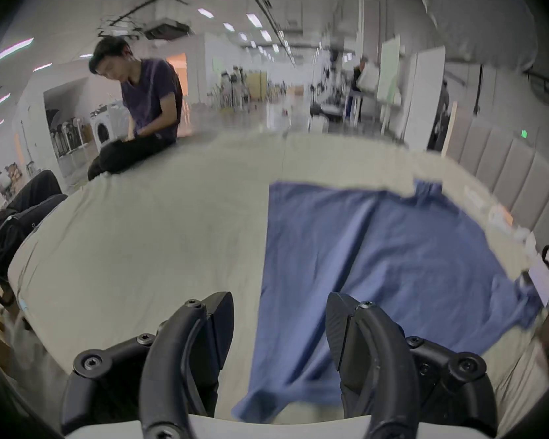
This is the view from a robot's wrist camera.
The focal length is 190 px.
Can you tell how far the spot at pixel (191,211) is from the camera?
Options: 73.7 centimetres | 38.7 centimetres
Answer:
38.7 centimetres
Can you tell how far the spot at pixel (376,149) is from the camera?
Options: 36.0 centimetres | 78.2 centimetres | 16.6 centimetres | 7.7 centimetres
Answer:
78.2 centimetres
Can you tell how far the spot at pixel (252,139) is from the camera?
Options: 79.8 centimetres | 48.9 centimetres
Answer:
79.8 centimetres
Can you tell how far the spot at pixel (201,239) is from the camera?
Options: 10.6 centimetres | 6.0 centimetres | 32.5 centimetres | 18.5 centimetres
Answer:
32.5 centimetres
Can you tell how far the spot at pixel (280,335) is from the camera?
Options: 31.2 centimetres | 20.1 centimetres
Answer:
20.1 centimetres
